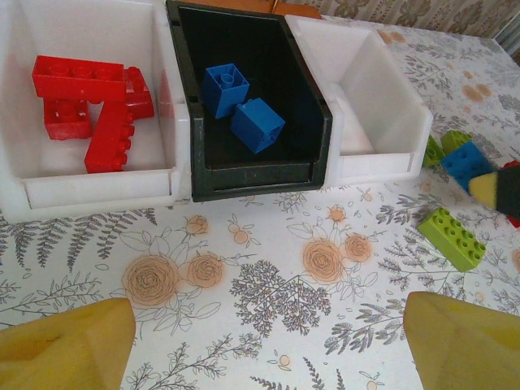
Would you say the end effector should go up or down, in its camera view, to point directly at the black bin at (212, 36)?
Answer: up
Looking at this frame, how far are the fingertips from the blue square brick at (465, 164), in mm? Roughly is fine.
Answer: 340
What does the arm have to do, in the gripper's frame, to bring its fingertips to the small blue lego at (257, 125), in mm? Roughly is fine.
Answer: 8 left / 0 up / 230 forward
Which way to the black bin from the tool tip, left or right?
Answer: left
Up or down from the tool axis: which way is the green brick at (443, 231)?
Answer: down
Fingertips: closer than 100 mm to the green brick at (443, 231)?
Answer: no
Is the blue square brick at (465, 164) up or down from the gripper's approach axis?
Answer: down
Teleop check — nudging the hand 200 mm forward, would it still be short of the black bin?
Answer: yes
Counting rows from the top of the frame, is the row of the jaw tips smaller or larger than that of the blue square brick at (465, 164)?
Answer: larger
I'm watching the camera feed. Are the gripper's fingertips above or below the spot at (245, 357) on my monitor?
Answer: above
